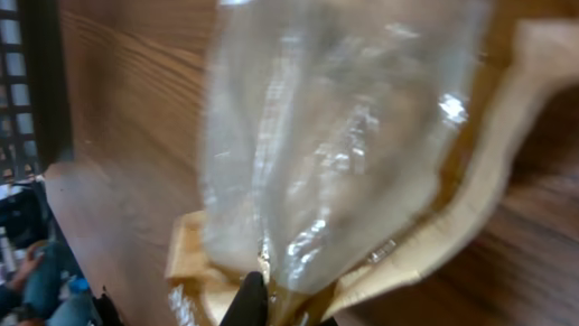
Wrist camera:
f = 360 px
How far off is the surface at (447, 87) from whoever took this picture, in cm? Its depth is about 10.9cm.
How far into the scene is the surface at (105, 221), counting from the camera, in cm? Approximately 42.5cm.
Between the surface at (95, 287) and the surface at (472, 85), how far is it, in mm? Approximately 574mm.
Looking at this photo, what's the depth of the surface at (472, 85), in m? It's 0.105m away.
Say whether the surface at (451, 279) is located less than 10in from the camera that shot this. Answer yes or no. yes
